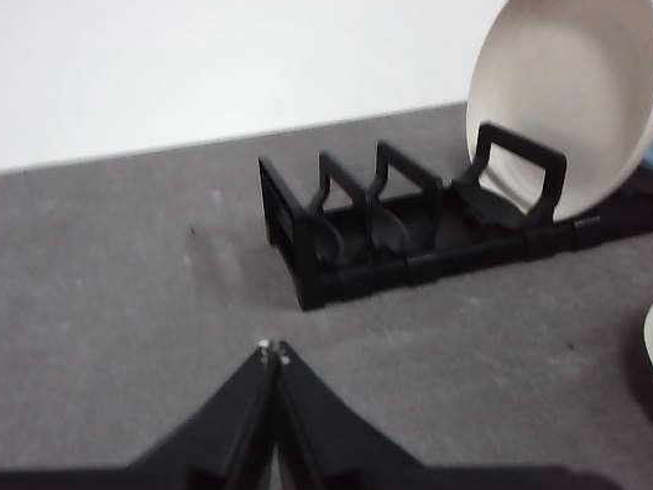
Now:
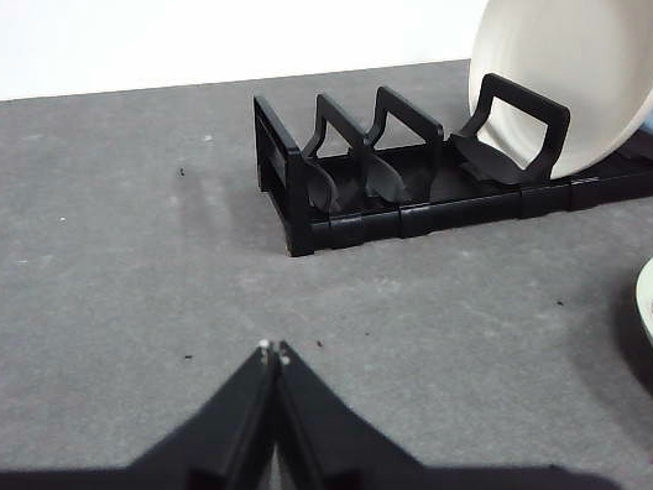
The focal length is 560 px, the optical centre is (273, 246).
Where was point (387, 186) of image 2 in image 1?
[392, 236]
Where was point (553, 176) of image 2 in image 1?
[555, 218]
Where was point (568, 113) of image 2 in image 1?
[564, 157]
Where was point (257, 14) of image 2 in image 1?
[259, 73]
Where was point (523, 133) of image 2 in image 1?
[523, 176]
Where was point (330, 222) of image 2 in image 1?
[339, 275]
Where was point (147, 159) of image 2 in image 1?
[159, 219]
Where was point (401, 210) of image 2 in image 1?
[407, 260]
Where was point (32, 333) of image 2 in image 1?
[53, 402]
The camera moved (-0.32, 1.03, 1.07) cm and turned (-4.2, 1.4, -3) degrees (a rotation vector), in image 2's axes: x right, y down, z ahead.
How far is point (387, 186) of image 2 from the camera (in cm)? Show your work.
In image 1: (392, 236)
Lens distortion: small
With the camera's turn undone = (392, 236) rotated by (4.2, -1.4, 3) degrees = (380, 201)
Shift in y = 201 - 186 = 15 px
Pixels from centre = 201 - 246 = -45 px
Depth = (focal length × move down - pixels from centre × move ahead) / shift = (560 × 1.03 - (-45) × 1.07) / 15 = (576.8 - (-48.15)) / 15 = 624.95 / 15 = 41.7 cm
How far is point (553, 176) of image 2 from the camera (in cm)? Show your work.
In image 1: (555, 218)
Lens distortion: small
With the camera's turn undone = (555, 218) rotated by (4.2, -1.4, 3) degrees = (542, 192)
Shift in y = 192 - 176 = 16 px
Pixels from centre = 192 - 246 = -54 px
Depth = (focal length × move down - pixels from centre × move ahead) / shift = (560 × 1.03 - (-54) × 1.07) / 16 = (576.8 - (-57.78)) / 16 = 634.58 / 16 = 39.7 cm
